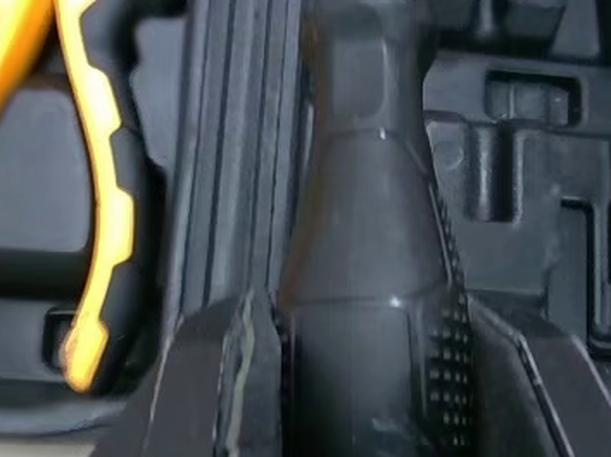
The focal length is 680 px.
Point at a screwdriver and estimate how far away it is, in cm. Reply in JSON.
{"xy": [371, 297], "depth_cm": 8.2}
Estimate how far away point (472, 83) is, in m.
0.156
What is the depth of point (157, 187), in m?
0.137
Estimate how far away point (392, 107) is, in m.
0.097
